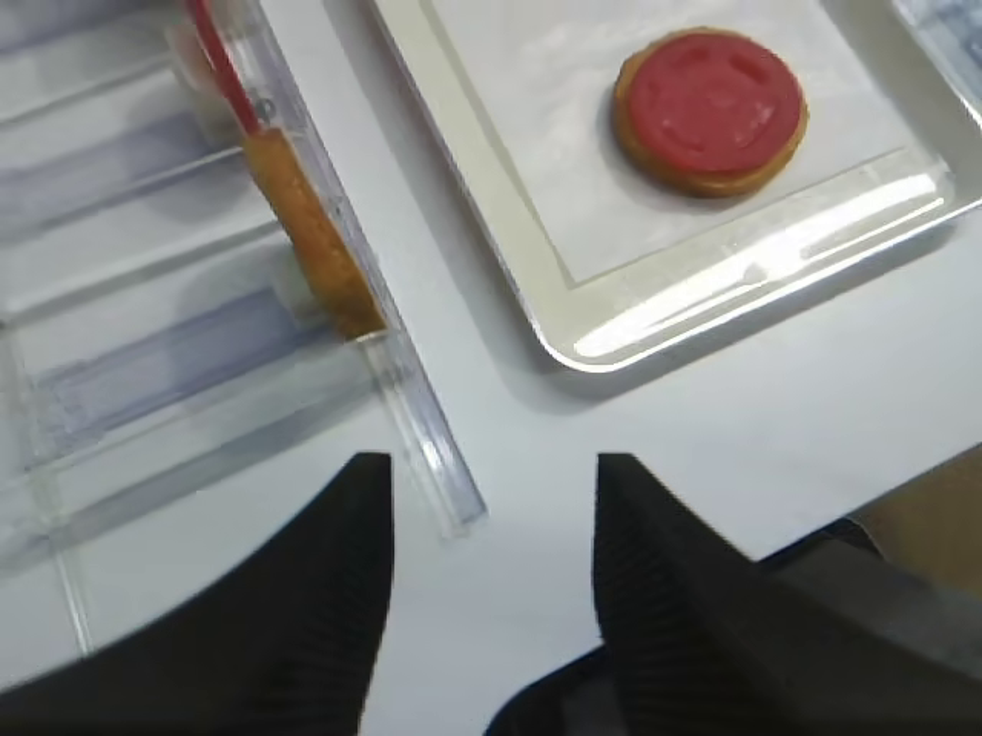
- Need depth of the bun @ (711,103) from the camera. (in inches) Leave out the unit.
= 15
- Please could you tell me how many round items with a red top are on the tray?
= One
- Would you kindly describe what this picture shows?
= Two dark gripper fingers are over a white table with a clear plastic rack holding a brown stick-like item with a thin red end, beside a pale tray lined with white paper that carries a round tan item topped with a red disc.
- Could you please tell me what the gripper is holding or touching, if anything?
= Nothing
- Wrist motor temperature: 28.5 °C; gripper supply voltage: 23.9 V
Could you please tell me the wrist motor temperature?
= 28.5 °C
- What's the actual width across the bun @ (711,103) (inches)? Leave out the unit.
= 4
